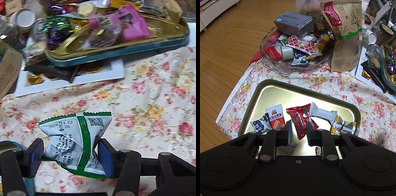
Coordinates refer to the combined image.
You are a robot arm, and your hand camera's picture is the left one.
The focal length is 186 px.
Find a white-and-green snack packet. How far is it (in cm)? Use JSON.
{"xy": [74, 140], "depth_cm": 13.0}
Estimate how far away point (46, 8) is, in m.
0.450
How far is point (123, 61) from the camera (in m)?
0.337
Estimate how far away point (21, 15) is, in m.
0.414
